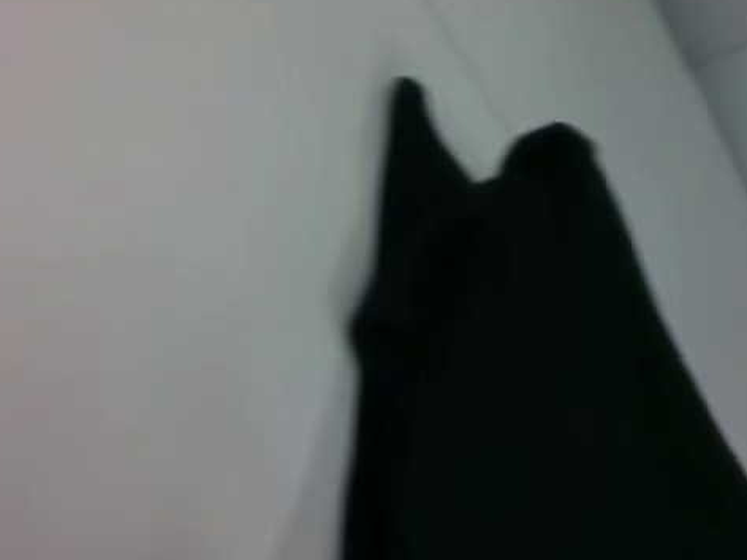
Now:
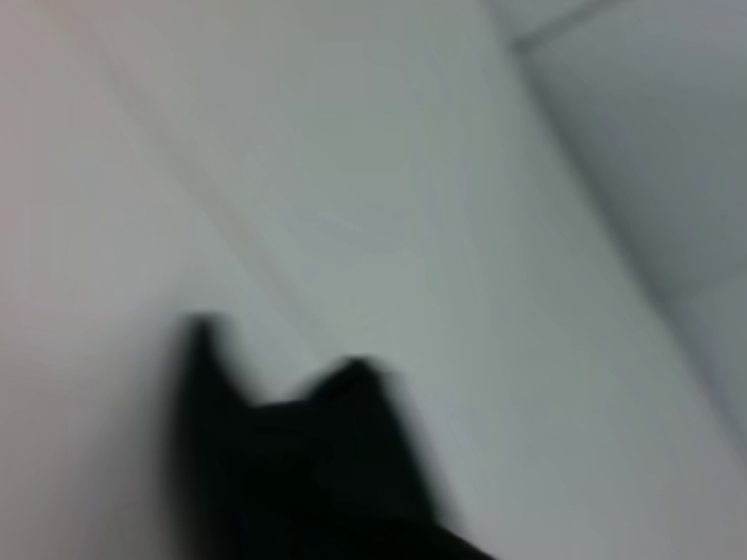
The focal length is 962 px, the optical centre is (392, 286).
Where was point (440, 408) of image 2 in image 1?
[523, 82]
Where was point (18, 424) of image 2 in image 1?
out of view
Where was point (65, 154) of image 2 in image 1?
out of view
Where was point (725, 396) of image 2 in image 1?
out of view
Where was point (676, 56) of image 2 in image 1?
out of view
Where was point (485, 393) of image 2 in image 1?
[558, 85]
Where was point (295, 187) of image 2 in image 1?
out of view
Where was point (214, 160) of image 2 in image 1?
out of view
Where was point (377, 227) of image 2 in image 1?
out of view
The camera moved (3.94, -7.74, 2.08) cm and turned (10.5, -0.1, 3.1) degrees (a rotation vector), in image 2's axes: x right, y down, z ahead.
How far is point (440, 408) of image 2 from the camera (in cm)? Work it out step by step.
Same point in image 1: (523, 82)
Lens distortion: small
Corrected for the turn = (523, 82) rotated by (-10.5, 0.1, -3.1) degrees = (516, 255)
Disparity in y = 255 - 408 = -153 px
Pixels from centre = 255 - 286 = -31 px
Depth = (focal length * move down - pixels from centre * move ahead) / disparity = (962 * (-7.74) - (-31) * 2.08) / (-153) = (-7445.88 - (-64.48)) / (-153) = -7381.4 / (-153) = 48.2 cm
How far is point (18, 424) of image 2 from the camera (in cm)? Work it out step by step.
Same point in image 1: out of view, so can't triangulate
Estimated depth ~ 24.8 cm
